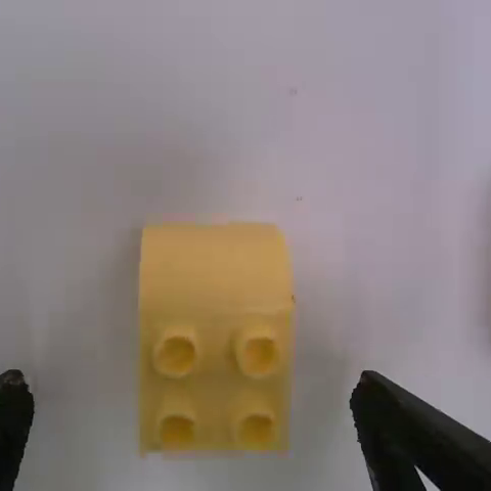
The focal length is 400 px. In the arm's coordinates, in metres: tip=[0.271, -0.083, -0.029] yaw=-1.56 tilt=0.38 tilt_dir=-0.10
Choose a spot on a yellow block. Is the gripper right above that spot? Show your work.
Yellow block: at (215, 338)
Going straight down, the gripper lands at: (189, 394)
Offset right in the picture ≈ 0.003 m
Offset up in the picture ≈ 0.020 m
Picture right, in the arm's axes = (cos(yaw), sin(yaw)) = (cos(-1.56), sin(-1.56)) = (0.011, -1.000)
Picture up, in the arm's axes = (-sin(yaw), cos(yaw)) = (1.000, 0.011)
Move = offset right × picture right + offset up × picture up = 0.003 × (0.011, -1.000) + 0.020 × (1.000, 0.011) = (0.020, -0.003) m
Goal = tip + move = (0.271, -0.083) + (0.020, -0.003) = (0.291, -0.086) m
Distance to move = √(0.020² + (-0.003)²) = 0.02022 m
Lined up (within 0.02 m)? 0.02022 ≥ 0.02, so no
